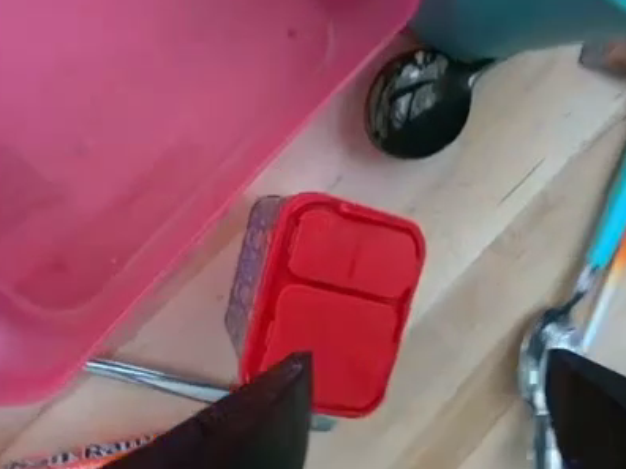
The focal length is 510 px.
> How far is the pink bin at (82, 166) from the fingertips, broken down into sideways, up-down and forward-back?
12.6 cm to the left, 3.0 cm up, 10.0 cm forward
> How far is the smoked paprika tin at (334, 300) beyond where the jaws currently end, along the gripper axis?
4.5 cm
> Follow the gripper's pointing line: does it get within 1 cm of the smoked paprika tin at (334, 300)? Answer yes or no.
no
